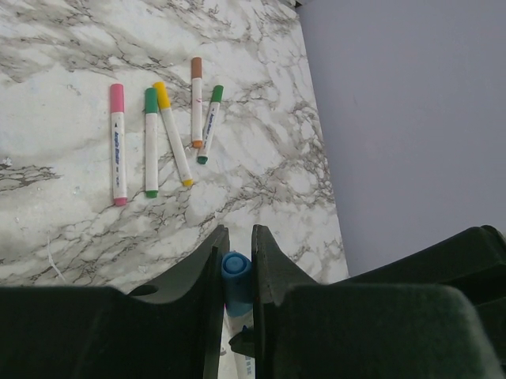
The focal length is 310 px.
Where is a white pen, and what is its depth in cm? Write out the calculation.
Pixel: (164, 103)
Edge pixels: (158, 82), (188, 186)
Apparent size = sqrt((188 - 158)**2 + (186 - 82)**2) = 108 px
Physical size ~ 12.3 cm
Depth = focal length * physical size / apparent size = 310 * 12.3 / 108 = 35.3 cm
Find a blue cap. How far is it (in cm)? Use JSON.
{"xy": [236, 266], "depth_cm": 11.8}
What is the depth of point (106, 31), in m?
0.318
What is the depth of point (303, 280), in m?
0.082
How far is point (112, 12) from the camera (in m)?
0.327
